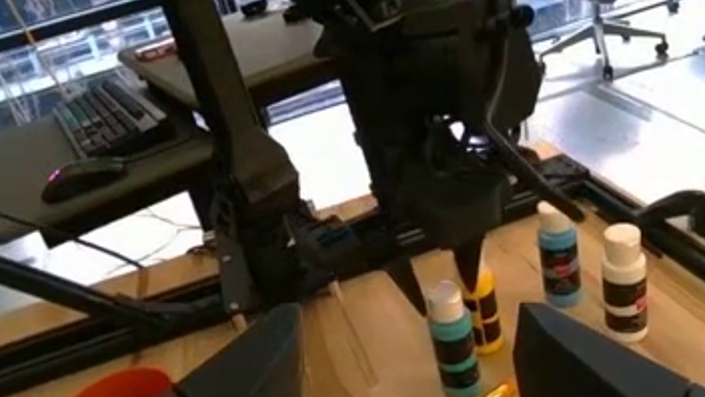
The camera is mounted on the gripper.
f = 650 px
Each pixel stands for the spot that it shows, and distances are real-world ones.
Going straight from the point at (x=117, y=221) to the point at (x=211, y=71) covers 468 millimetres.
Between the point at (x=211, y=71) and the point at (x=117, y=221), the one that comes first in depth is the point at (x=211, y=71).
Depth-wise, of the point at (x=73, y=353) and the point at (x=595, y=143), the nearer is the point at (x=73, y=353).
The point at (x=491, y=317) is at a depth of 552 millimetres.
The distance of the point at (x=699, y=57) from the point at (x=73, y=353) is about 3465 millimetres.
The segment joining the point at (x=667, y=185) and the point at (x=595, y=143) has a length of 471 millimetres.
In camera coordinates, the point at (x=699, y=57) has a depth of 3311 millimetres.
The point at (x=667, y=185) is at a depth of 2334 millimetres.
